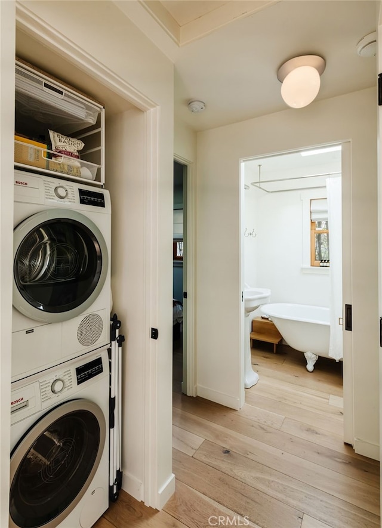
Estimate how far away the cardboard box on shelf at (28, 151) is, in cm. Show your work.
Opposite edges: (15, 134), (45, 168)
Physical size ≈ 18.3 cm
Apparent size = sqrt((45 - 15)^2 + (168 - 134)^2) = 45 px
Focal length ≈ 250 px
Depth = focal length * physical size / apparent size = 250 * 18.3 / 45 = 101.7 cm
